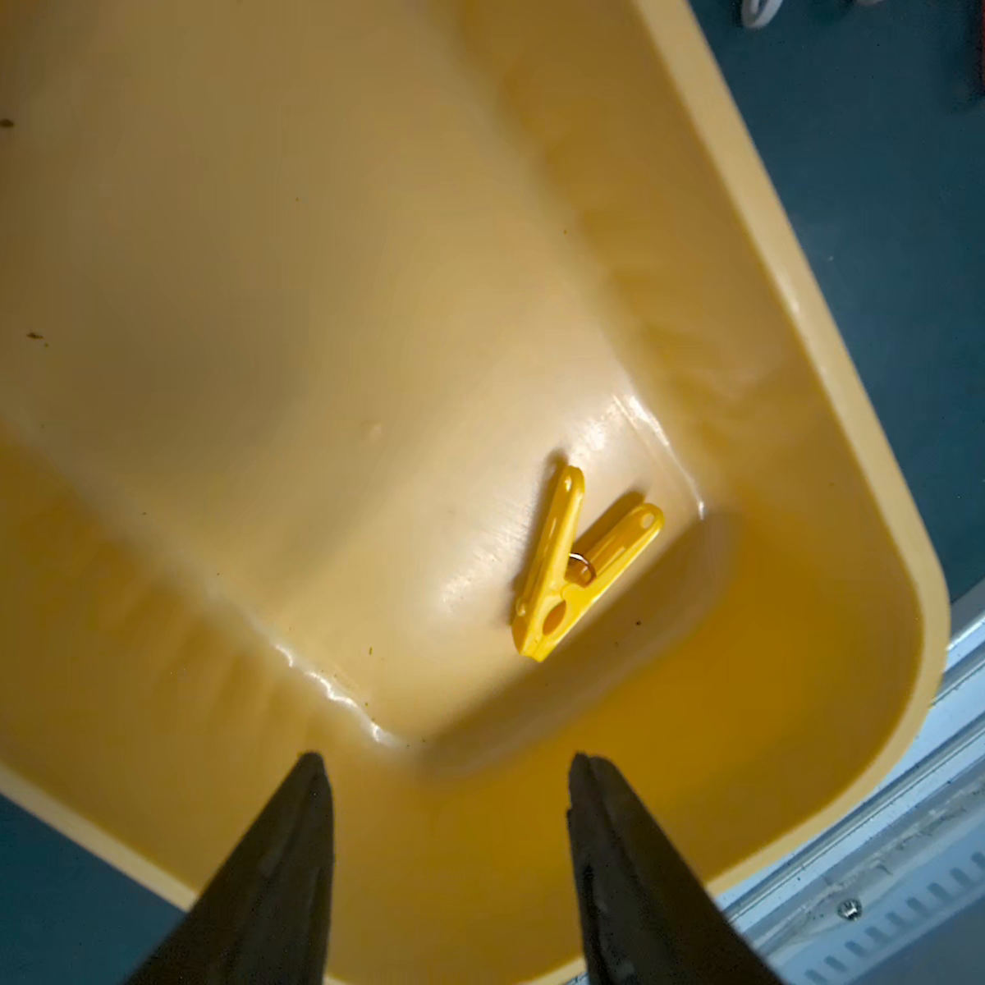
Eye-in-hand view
How far in front of the tool tip does the yellow clothespin at (567, 583) sit along the tool axis, ignoring sideways offset? No need to be exact.
67 mm
Lateral offset, tool tip to the yellow clothespin at (567, 583)? No need to be exact.
right: 31 mm
